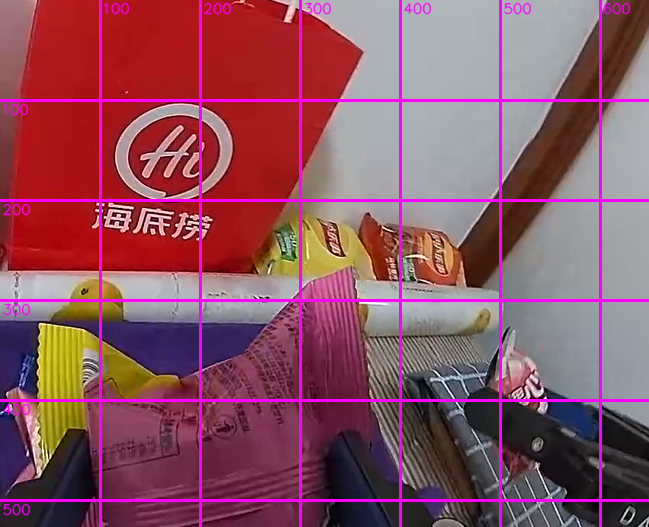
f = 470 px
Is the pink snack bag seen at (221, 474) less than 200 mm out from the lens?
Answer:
yes
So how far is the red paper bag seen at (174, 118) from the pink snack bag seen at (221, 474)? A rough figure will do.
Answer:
256 mm
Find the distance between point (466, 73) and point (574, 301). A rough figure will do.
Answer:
375 mm
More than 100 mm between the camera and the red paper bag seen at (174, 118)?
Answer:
yes
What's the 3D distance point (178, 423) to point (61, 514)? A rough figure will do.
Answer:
37 mm
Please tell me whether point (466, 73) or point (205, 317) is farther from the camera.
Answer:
point (466, 73)
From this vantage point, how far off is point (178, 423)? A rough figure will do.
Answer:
104 mm
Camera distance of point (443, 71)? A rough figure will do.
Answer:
529 mm
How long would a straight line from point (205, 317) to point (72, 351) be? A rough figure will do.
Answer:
257 mm
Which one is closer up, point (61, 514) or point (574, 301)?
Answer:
point (61, 514)
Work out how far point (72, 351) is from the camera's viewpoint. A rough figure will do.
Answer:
112 mm
